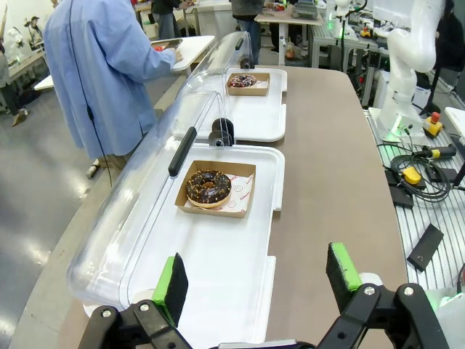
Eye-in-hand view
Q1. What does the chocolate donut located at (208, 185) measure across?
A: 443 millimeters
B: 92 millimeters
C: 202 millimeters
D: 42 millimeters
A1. B

